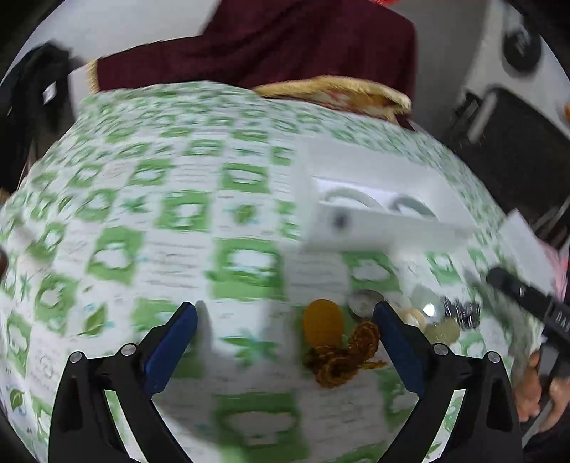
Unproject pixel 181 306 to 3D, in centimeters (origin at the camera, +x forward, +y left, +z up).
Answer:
(9.9, 5.3, -3.2)

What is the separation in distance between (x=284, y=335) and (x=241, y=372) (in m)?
0.033

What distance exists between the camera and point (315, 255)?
0.155 metres

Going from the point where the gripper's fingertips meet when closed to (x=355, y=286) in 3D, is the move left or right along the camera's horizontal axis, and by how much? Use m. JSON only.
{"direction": "right", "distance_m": 0.049}

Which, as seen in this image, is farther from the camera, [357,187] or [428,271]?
[357,187]

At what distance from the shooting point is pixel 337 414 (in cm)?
9.0

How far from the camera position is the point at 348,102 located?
1.377 ft

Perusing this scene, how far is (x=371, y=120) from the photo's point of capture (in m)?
0.420

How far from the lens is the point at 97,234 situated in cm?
12.1

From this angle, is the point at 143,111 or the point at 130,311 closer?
the point at 130,311

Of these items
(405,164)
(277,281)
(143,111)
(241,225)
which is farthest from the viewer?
(143,111)

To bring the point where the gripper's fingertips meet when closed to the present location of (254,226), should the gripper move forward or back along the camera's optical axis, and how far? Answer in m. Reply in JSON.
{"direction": "forward", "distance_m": 0.028}

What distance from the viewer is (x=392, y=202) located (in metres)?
0.217

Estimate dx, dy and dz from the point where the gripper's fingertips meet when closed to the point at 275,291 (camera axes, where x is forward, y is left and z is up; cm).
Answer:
(0.1, 0.6, 0.5)

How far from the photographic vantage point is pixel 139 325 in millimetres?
96

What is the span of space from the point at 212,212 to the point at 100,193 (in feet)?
0.393

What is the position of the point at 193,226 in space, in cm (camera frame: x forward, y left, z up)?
(14.6, 6.5, 1.1)

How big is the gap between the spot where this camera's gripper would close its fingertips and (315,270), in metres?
0.031

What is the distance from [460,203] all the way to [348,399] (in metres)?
0.226

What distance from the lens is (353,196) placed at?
212 millimetres

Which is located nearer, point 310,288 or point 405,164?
point 310,288

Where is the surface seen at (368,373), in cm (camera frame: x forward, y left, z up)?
(10.8, -5.0, -7.9)

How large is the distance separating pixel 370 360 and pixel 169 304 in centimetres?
12.4

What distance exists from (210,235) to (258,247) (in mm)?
35

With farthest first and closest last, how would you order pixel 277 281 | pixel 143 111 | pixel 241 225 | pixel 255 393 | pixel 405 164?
pixel 143 111, pixel 405 164, pixel 241 225, pixel 277 281, pixel 255 393

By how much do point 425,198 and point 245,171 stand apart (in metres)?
0.224

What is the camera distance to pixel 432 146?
1.454 feet
